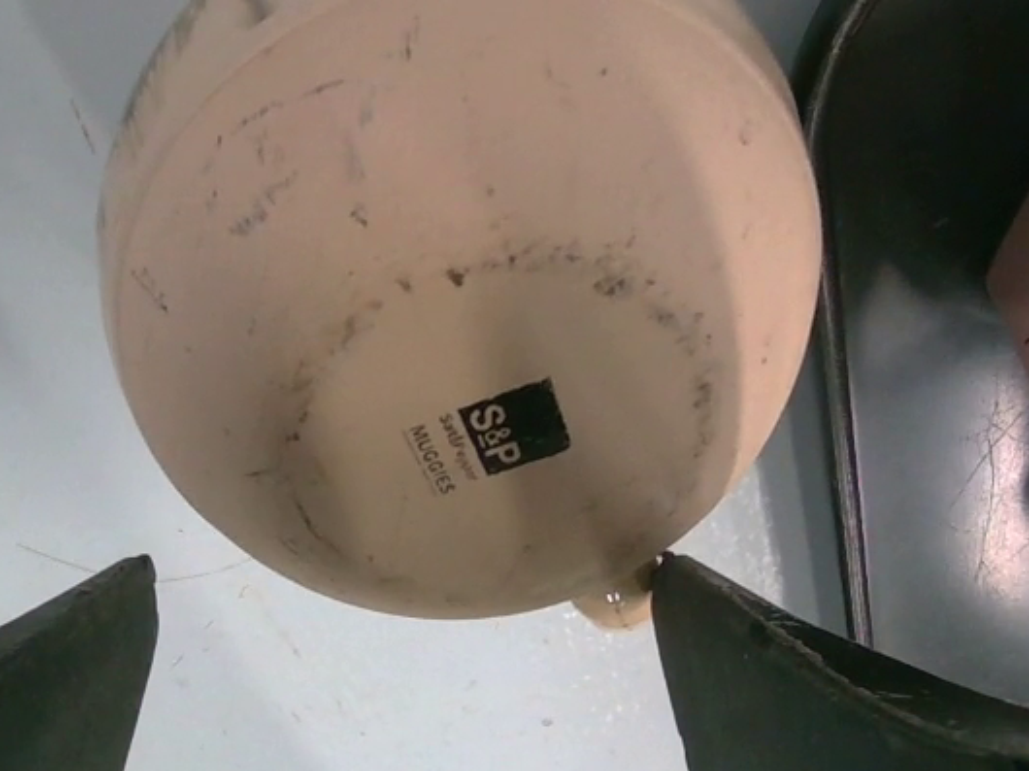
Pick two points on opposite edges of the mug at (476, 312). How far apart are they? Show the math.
Physical size ≈ 8.9 cm
Edges: (105, 312), (812, 312)
Size in pixels = 812 - 105 = 707 px
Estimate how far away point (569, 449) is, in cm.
10.8
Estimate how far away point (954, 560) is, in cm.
24.8
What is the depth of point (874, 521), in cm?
23.4
